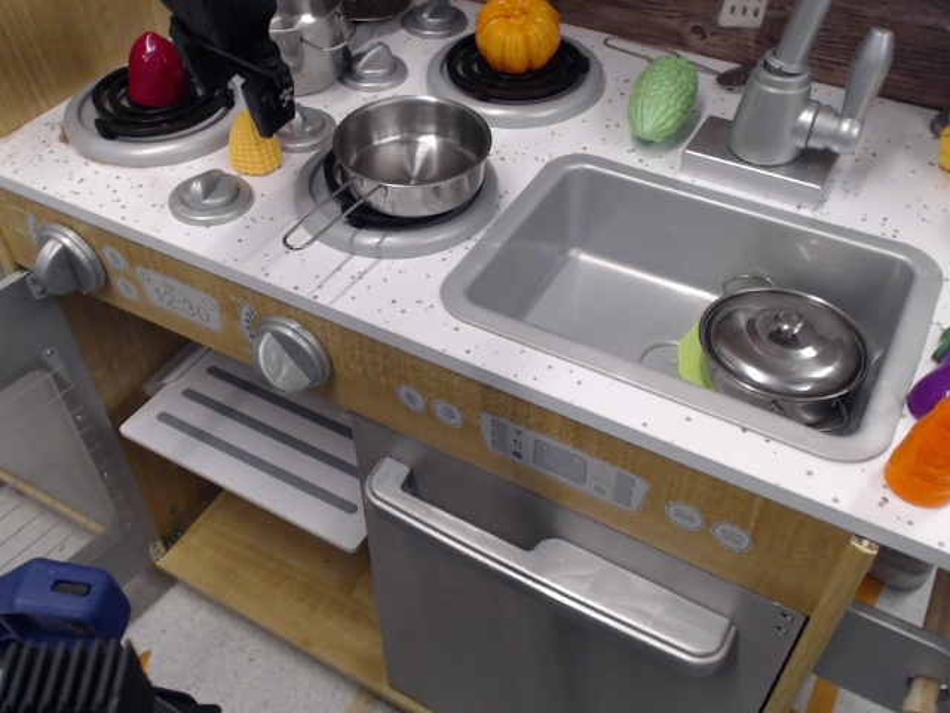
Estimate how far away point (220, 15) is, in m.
0.509
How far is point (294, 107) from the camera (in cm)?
57.2
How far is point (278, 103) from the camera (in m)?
0.543
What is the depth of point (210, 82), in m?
0.592
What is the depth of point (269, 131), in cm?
57.0
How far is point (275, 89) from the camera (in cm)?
53.7
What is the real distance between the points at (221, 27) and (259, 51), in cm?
2.4
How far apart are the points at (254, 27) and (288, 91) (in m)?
0.042
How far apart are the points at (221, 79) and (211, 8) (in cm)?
10.1
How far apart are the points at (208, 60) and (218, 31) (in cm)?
6.9
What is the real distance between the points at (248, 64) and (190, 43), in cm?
6.3
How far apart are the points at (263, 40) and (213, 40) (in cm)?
2.9
